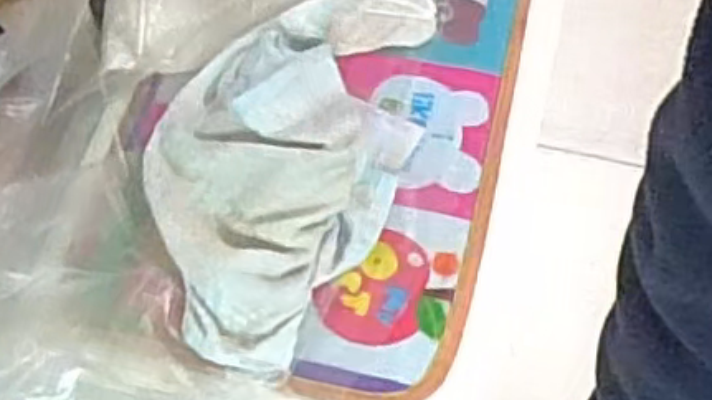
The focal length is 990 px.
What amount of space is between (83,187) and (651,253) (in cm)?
78.4

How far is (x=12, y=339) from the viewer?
939 millimetres

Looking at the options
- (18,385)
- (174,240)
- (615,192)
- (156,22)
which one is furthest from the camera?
(615,192)

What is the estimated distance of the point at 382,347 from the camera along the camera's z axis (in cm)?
95.2

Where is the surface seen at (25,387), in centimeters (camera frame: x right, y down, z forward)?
(-29.0, 16.4, 87.0)

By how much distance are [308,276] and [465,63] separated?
0.32m

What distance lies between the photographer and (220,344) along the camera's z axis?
93.2 centimetres

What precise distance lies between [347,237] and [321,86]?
17.0 cm

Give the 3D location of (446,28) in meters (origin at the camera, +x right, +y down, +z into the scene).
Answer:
(0.102, -0.193, 1.119)

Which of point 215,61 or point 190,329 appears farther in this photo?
point 215,61

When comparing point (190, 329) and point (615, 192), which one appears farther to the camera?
point (615, 192)

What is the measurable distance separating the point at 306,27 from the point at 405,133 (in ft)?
0.54

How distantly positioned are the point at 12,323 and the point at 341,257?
32.0 centimetres

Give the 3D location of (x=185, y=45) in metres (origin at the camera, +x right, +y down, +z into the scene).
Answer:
(-0.184, -0.167, 1.072)

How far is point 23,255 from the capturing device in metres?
0.96

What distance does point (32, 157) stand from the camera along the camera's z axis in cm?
98.9

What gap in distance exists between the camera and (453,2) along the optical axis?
1133mm

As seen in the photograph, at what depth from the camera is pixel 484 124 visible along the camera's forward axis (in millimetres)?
1065

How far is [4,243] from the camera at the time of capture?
0.96 metres

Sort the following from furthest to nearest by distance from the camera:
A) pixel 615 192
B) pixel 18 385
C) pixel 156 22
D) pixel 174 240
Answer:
pixel 615 192 > pixel 156 22 > pixel 174 240 > pixel 18 385

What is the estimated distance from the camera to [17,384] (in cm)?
86.8

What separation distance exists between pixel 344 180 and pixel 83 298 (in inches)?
10.92

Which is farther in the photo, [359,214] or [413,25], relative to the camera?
[413,25]
